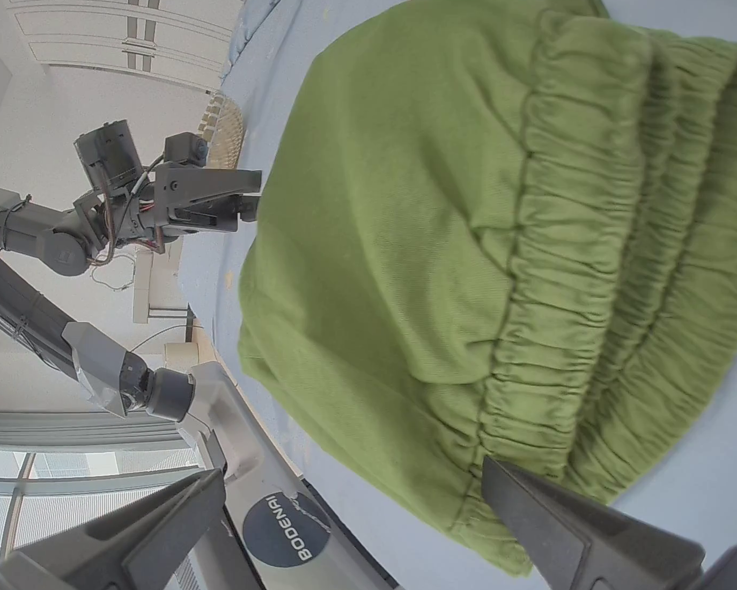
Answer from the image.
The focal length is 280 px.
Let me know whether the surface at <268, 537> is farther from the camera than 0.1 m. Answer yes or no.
yes
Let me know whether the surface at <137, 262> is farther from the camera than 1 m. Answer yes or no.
yes
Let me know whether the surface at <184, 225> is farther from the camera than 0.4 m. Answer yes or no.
no
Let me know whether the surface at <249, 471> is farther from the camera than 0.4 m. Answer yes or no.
no
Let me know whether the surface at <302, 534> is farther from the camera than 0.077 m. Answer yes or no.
yes
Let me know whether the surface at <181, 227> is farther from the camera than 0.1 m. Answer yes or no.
yes
